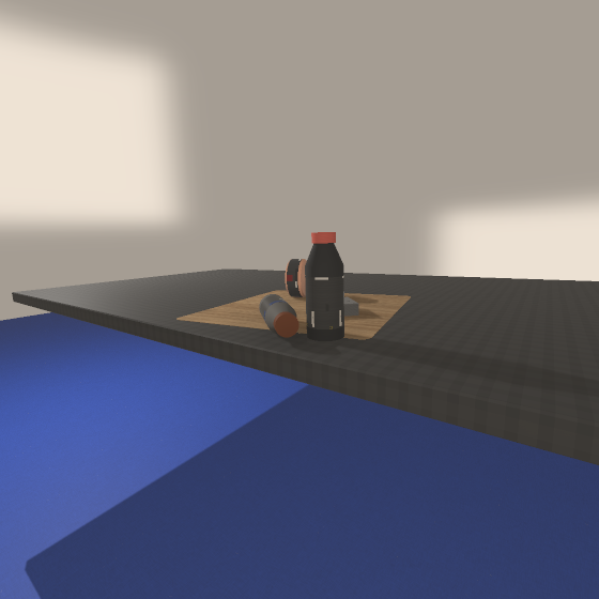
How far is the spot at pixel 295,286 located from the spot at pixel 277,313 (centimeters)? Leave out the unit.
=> 28.2
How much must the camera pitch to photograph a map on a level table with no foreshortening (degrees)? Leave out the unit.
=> 80
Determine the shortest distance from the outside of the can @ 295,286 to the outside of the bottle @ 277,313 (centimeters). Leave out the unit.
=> 16.8
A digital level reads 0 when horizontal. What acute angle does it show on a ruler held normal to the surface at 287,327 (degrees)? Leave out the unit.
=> 0
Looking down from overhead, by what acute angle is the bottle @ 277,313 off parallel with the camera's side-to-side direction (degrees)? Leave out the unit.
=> 77
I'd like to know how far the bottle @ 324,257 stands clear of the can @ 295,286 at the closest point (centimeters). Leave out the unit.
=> 24.8
